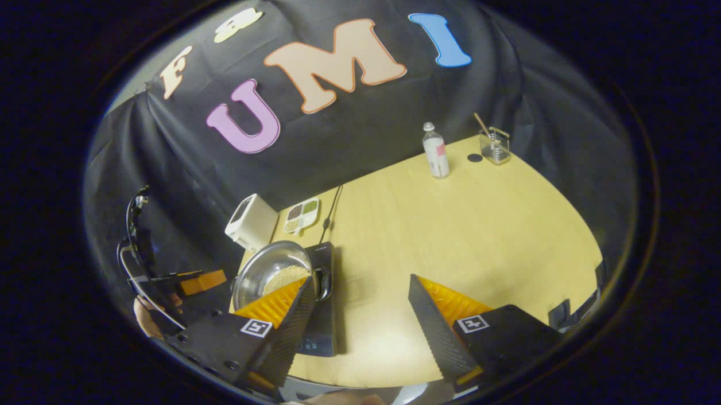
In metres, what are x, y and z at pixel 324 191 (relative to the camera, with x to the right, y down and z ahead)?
(-0.148, -0.053, 0.747)

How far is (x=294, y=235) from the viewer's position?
0.63 meters

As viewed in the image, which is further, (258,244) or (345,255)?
(258,244)

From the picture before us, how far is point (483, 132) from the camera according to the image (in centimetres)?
47.6

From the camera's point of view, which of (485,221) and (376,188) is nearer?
(485,221)

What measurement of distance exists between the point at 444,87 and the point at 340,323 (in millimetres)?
827

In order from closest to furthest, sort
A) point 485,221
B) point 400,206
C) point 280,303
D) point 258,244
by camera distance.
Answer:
point 280,303 → point 485,221 → point 400,206 → point 258,244

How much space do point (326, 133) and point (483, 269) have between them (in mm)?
611

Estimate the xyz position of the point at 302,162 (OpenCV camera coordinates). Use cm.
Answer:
(-21.3, -16.9, 63.6)

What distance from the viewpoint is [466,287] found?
27.5cm

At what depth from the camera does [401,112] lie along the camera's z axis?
0.53 m

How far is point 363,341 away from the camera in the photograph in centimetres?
27.0

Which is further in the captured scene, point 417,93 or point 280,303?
point 417,93

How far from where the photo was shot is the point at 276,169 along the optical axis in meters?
0.65

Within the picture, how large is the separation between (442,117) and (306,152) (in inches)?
19.98

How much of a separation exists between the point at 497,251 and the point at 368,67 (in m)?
0.64

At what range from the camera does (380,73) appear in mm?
422

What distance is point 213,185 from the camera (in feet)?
2.06

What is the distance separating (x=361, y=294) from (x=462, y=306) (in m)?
0.33

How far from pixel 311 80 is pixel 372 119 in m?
0.24

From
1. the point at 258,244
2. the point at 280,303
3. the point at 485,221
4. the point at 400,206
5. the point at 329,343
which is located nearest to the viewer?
the point at 280,303

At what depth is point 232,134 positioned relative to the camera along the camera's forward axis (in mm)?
506

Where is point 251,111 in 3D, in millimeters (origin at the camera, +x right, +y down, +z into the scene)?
(-360, -347, 460)
